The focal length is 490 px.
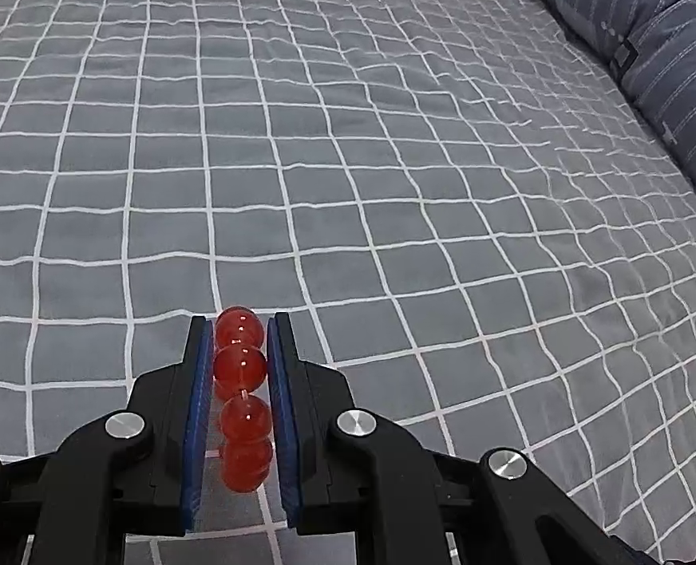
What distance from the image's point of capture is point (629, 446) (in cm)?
27.9

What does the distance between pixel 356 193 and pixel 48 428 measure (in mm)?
235

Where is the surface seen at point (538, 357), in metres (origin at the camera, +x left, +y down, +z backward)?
(-0.121, 0.049, -0.291)

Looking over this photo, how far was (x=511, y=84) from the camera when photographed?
522 mm

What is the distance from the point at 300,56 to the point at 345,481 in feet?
1.39

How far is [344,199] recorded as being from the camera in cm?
32.0

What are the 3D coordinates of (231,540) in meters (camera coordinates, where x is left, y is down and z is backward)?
(0.043, 0.111, -0.184)

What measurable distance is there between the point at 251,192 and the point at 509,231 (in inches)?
7.46

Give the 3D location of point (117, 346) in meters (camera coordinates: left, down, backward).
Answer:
(0.107, 0.033, -0.212)

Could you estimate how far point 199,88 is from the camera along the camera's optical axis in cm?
34.7

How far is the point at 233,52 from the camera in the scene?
39.2 centimetres

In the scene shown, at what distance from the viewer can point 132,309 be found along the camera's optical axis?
22.7 cm

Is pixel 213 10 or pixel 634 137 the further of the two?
pixel 634 137

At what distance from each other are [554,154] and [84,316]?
433mm

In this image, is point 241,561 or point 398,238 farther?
point 398,238

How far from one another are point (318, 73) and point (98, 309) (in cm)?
29.3

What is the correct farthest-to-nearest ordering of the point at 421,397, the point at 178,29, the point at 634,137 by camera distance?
the point at 634,137
the point at 178,29
the point at 421,397

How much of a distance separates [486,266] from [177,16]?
363 millimetres

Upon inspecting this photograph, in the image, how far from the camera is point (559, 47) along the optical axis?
66.3 centimetres

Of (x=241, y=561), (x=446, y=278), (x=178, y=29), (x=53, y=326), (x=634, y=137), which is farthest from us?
(x=634, y=137)

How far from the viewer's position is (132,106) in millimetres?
313

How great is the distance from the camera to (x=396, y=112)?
409 mm

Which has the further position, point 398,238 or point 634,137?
point 634,137
